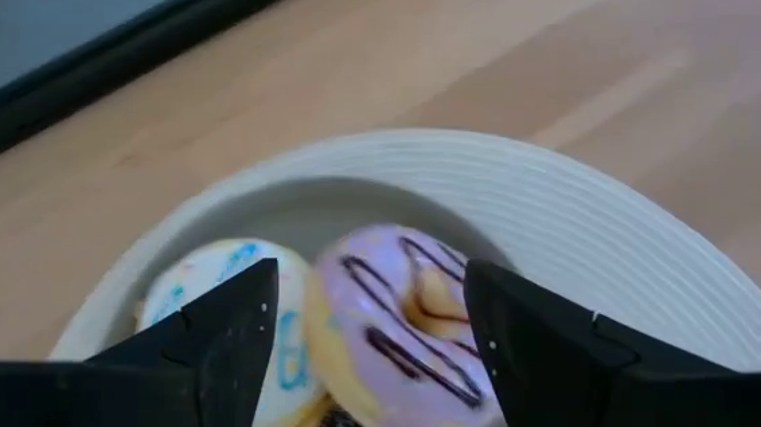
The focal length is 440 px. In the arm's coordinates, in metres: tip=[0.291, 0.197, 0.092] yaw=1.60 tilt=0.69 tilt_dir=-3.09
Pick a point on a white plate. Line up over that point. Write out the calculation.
White plate: pixel (582, 234)
Going straight down, the gripper lands at: (368, 297)
Gap right in the picture ≈ 0.103 m
Gap up in the picture ≈ 0.037 m
Picture right, in the arm's axes = (cos(yaw), sin(yaw)) = (cos(1.60), sin(1.60)) = (-0.029, 1.000)
Picture up, in the arm's axes = (-sin(yaw), cos(yaw)) = (-1.000, -0.029)
Move = gap right × picture right + gap up × picture up = 0.103 × (-0.029, 1.000) + 0.037 × (-1.000, -0.029) = (-0.040, 0.102) m
Target = tip + move = (0.291, 0.197) + (-0.040, 0.102) = (0.251, 0.299) m
Distance to move = √((-0.040)² + 0.102²) = 0.110 m
Already lined up (within 0.02 m)? 0.110 ≥ 0.02, so no
